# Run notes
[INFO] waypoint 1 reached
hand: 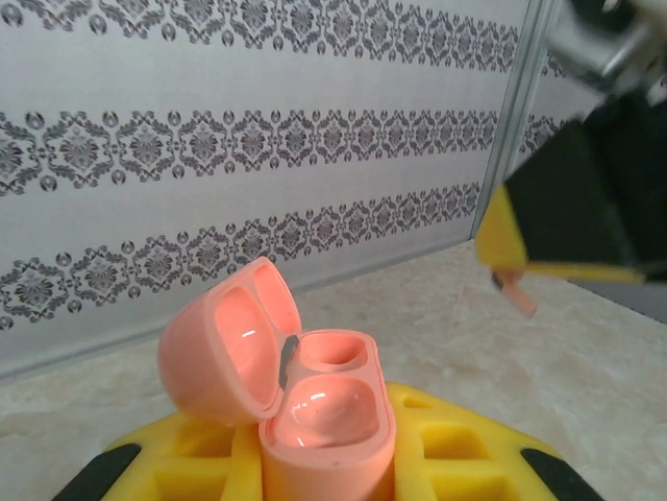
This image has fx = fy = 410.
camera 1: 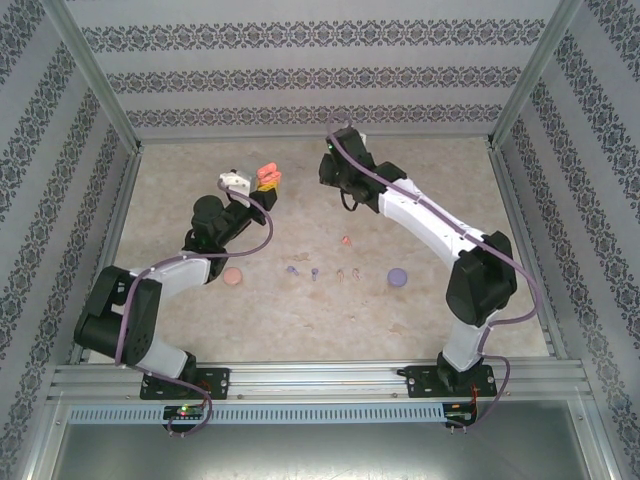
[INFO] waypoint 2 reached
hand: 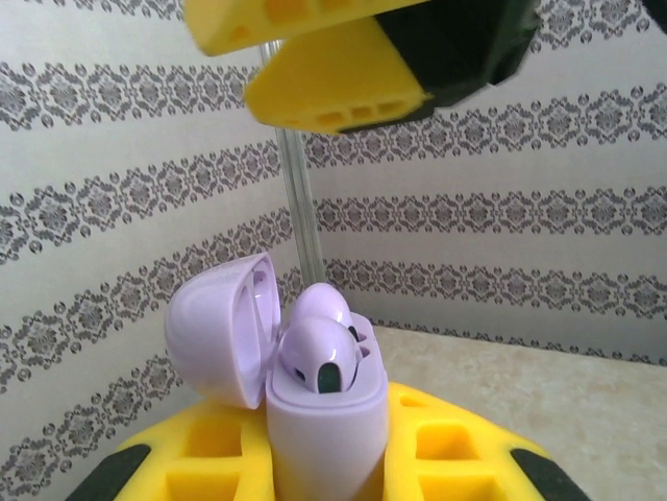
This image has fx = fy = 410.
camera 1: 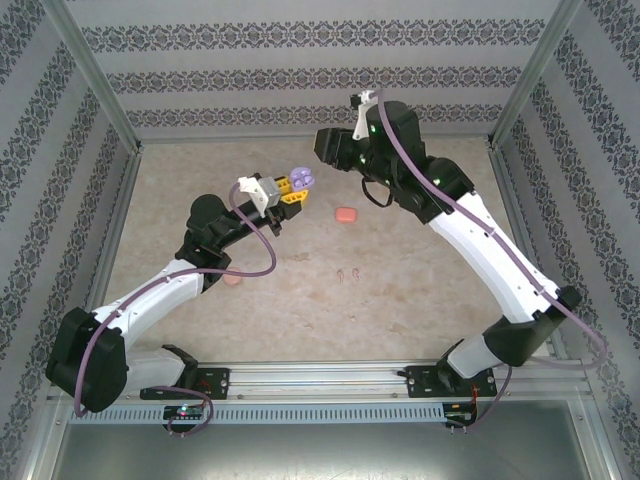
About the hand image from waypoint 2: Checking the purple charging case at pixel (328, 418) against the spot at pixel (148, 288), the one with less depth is the purple charging case at pixel (328, 418).
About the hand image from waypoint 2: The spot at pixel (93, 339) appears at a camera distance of 52.9 centimetres.
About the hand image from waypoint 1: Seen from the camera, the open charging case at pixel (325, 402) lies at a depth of 7.2 centimetres.
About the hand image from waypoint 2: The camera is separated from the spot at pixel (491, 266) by 71.3 centimetres.
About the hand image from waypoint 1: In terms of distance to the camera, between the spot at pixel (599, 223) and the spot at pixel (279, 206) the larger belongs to the spot at pixel (279, 206).
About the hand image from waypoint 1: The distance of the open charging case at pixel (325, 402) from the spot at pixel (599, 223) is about 12.2 centimetres.
